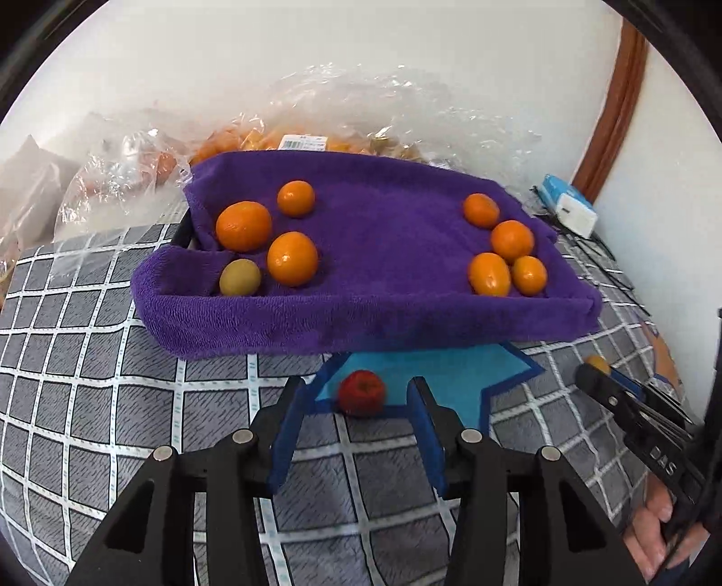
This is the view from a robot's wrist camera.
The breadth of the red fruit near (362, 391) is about 0.9 inches.
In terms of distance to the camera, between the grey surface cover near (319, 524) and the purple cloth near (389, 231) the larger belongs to the purple cloth.
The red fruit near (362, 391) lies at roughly 4.9 inches from the camera.
